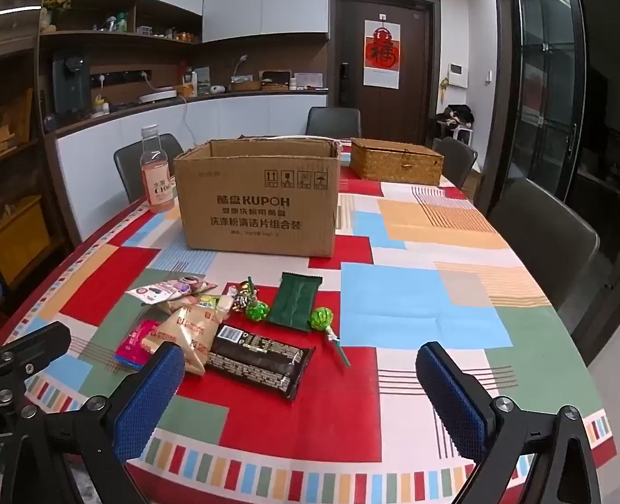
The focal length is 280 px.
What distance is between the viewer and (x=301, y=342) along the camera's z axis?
0.928 ft

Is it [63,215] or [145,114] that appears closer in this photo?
[63,215]

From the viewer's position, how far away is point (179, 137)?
5.024 ft

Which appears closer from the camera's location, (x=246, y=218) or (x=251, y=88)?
(x=246, y=218)

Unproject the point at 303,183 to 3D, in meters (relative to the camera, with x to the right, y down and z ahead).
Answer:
(-0.008, -0.087, 0.350)

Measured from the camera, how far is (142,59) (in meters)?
1.421

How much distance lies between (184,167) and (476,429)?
40.0 centimetres

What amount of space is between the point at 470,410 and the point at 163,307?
319 mm

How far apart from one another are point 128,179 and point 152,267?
0.680 meters

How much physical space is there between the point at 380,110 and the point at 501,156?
46.52 inches

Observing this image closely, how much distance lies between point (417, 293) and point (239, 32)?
2.275 metres

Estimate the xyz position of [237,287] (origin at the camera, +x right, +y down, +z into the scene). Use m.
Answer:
(-0.093, 0.046, 0.351)

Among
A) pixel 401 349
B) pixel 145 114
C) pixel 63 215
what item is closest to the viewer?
pixel 401 349

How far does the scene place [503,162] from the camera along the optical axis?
1615 mm

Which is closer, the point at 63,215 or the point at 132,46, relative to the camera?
the point at 63,215

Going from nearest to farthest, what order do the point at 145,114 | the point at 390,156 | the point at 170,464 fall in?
the point at 170,464 → the point at 390,156 → the point at 145,114

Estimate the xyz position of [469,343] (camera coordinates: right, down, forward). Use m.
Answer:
(0.186, 0.105, 0.277)

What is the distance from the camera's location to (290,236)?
1.292 feet

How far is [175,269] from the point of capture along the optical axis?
0.384 meters

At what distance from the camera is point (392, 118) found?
7.705 ft

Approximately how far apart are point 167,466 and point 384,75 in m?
2.773

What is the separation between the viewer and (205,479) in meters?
0.152

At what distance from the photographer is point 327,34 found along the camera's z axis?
169.2 cm
